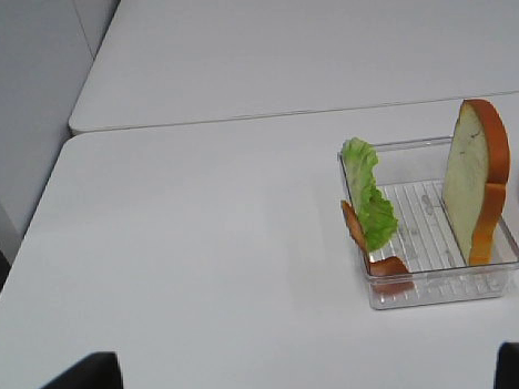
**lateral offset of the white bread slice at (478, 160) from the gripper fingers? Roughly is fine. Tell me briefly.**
6 in to the right to line up with the white bread slice at (478, 160).

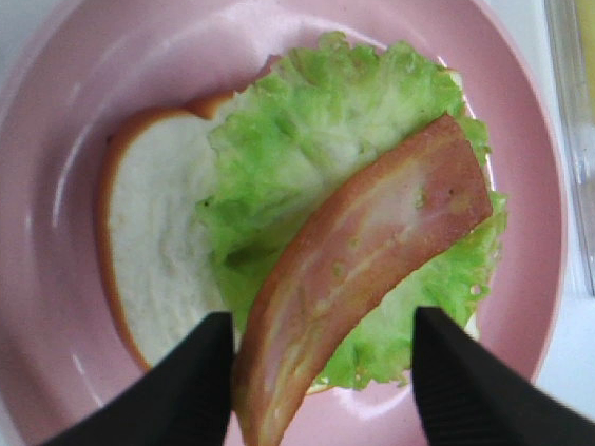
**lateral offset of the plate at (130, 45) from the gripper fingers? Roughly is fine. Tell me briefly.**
2 in to the left to line up with the plate at (130, 45).

